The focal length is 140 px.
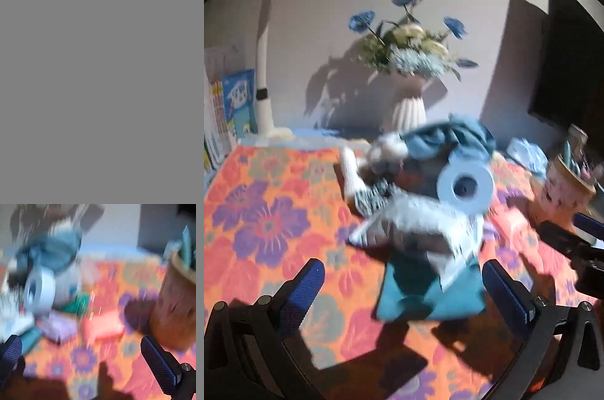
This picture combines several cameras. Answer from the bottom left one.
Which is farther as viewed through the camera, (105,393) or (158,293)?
(158,293)

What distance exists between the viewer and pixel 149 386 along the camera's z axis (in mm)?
148

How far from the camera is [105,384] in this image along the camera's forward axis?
151 millimetres

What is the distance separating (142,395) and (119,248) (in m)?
0.39

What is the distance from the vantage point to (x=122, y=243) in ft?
1.33

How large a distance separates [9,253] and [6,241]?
5.1 cm

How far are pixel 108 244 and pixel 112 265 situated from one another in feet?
0.33

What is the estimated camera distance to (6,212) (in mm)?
347

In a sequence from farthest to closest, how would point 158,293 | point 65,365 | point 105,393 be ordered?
point 158,293 → point 65,365 → point 105,393

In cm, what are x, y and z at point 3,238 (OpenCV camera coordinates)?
(-35.5, -24.2, 41.6)

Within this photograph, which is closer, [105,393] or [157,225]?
[105,393]

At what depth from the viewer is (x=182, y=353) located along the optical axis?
183 millimetres

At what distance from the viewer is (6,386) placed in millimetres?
131

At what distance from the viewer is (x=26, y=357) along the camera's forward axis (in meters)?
0.17

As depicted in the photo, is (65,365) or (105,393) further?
(65,365)

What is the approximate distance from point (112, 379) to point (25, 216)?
0.50 metres

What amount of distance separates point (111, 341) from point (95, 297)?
97mm

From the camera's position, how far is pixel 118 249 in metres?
0.41

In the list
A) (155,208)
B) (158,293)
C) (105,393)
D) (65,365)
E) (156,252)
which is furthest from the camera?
(156,252)

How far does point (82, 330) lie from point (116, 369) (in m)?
0.08

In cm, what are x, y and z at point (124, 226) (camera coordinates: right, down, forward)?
(8.1, -21.7, 37.1)

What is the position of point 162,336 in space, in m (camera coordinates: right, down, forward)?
(0.097, 0.052, 0.191)

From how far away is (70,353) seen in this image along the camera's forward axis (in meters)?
0.18
